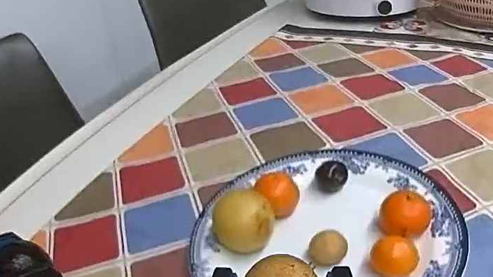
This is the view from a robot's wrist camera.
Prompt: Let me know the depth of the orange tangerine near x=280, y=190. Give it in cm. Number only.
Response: 35.5

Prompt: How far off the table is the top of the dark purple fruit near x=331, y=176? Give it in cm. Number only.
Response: 2.6

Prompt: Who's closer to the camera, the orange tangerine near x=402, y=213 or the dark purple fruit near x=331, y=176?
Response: orange tangerine

